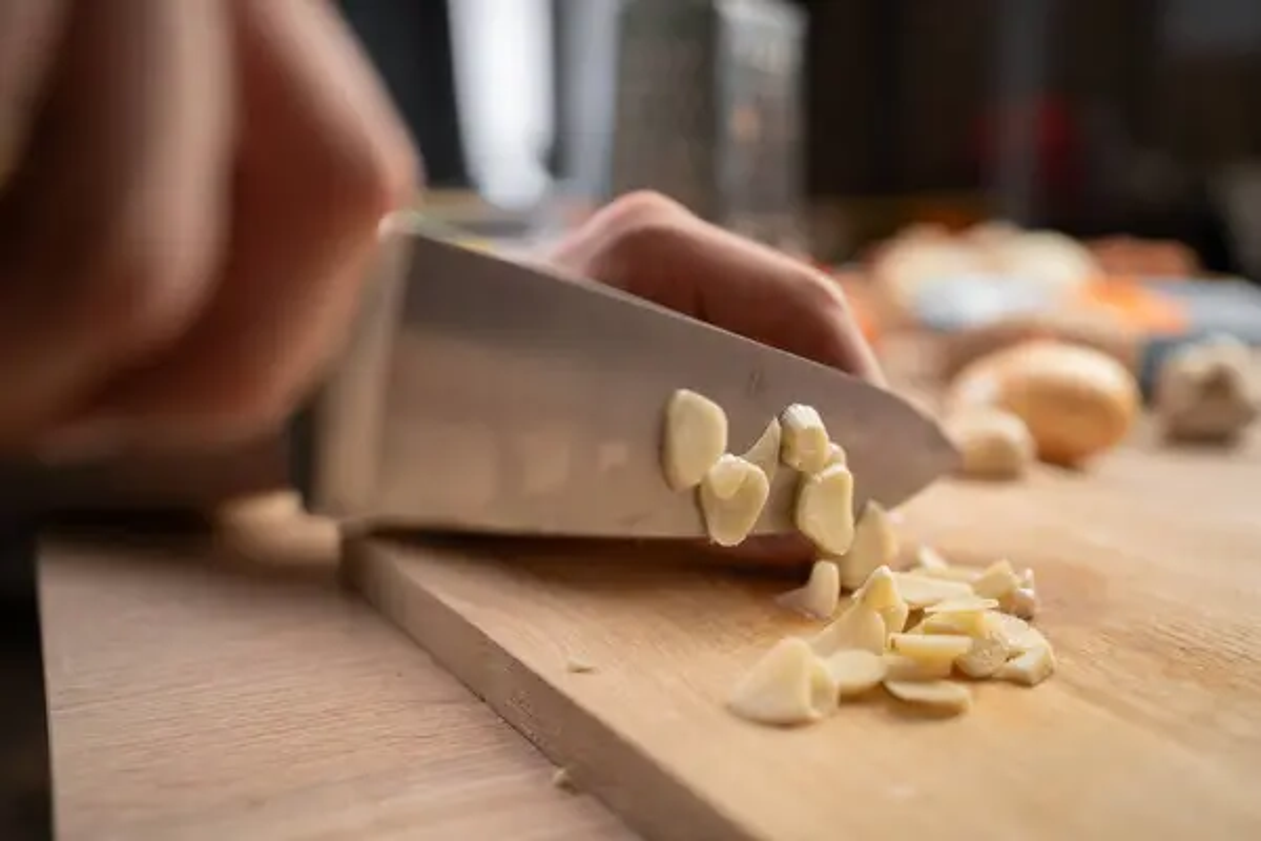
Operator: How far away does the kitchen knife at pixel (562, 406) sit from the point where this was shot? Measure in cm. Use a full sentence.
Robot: Looking through the camera, the kitchen knife at pixel (562, 406) is about 47.1 cm away.
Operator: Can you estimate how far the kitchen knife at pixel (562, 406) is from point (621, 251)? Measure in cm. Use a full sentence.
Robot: Going straight from point (621, 251) to the kitchen knife at pixel (562, 406) covers 4.3 cm.
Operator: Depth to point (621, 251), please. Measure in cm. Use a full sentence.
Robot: Relative to the camera, point (621, 251) sits at a depth of 49.1 cm.
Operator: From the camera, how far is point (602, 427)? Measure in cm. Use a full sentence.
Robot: In camera coordinates, point (602, 427) has a depth of 46.9 cm.
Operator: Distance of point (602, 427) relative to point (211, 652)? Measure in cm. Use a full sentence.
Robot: The estimated distance from point (602, 427) to point (211, 652) is 9.6 cm.
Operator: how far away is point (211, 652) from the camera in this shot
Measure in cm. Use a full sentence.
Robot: Point (211, 652) appears at a camera distance of 44.9 cm.
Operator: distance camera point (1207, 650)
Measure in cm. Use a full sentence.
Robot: As far as I can tell, point (1207, 650) is 43.7 cm from the camera.
